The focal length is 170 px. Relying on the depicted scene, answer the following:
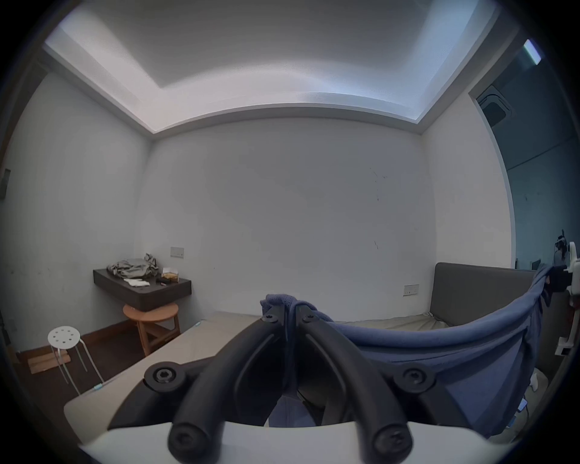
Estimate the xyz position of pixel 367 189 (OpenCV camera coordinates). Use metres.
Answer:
(0.660, -0.366, 1.345)

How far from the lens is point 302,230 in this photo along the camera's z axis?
4.472ft

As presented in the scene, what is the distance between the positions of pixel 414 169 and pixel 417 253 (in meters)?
0.820

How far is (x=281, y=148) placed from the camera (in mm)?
1432

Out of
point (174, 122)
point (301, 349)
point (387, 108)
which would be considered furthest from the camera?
point (174, 122)

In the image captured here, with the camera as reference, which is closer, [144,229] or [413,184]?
[413,184]

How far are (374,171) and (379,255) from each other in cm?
73.7

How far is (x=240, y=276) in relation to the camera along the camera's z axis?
4.516 ft

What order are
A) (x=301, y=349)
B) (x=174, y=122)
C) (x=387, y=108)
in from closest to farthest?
(x=301, y=349) < (x=387, y=108) < (x=174, y=122)

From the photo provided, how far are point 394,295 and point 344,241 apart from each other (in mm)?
682

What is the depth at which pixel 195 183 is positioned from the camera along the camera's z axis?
58.23 inches

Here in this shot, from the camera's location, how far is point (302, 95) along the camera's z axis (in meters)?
1.352

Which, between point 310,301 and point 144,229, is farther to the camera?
point 144,229

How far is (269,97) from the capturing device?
137.4 centimetres

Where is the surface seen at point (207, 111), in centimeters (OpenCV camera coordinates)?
(-90.9, -132.6, 142.9)

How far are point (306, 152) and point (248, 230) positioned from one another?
33.58 inches

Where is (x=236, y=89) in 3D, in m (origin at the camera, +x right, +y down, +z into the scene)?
(-0.586, -1.564, 1.380)

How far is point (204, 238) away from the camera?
1.427 metres

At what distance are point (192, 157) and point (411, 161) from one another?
7.325 feet

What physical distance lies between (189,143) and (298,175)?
130.2 centimetres

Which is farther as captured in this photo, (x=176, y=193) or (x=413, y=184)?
(x=176, y=193)

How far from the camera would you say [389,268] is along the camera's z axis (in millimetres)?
1278

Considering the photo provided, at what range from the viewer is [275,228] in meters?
1.381
